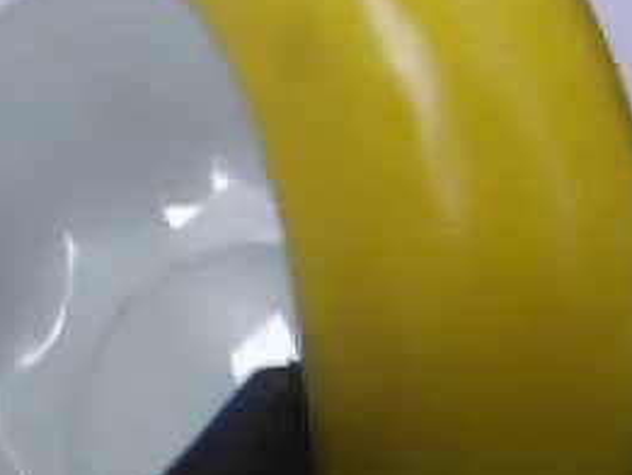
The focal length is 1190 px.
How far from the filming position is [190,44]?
0.282 m

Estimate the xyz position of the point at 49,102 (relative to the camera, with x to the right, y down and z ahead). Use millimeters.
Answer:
(-61, -32, 285)

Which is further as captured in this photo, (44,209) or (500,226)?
(44,209)

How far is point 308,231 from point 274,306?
0.212 m

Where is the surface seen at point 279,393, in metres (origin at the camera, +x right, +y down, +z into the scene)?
(-0.003, 0.014, 0.112)

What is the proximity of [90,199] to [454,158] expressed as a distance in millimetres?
224

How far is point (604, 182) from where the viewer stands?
95 millimetres

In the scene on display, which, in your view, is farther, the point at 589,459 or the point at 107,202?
the point at 107,202

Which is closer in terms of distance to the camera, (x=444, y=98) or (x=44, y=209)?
(x=444, y=98)

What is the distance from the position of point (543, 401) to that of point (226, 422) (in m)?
0.029

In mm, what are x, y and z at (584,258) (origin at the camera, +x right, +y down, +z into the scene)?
(21, 2, 93)

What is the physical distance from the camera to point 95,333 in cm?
31.7

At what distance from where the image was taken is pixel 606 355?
9.5 centimetres

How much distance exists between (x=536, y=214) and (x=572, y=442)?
0.060 ft

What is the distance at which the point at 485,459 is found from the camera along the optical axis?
0.094m

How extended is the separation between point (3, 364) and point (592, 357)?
241mm

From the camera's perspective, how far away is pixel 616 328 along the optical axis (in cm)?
9.6

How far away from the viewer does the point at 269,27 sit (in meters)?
0.098

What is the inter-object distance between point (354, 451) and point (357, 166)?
0.078 feet

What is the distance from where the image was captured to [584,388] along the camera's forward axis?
0.310 feet

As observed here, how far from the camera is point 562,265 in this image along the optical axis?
93mm
